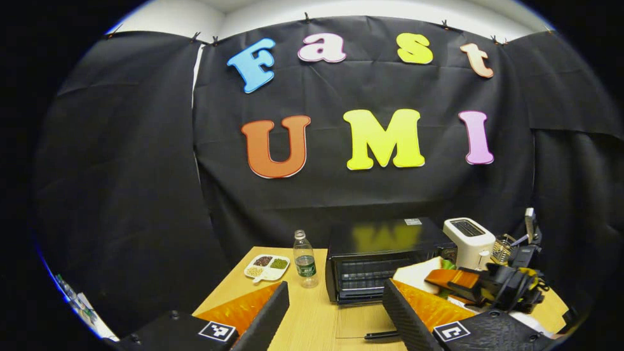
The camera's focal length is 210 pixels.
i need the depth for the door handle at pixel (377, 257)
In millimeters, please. 389 mm
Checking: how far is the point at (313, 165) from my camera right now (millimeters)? 844 mm
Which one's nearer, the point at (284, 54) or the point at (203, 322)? the point at (203, 322)
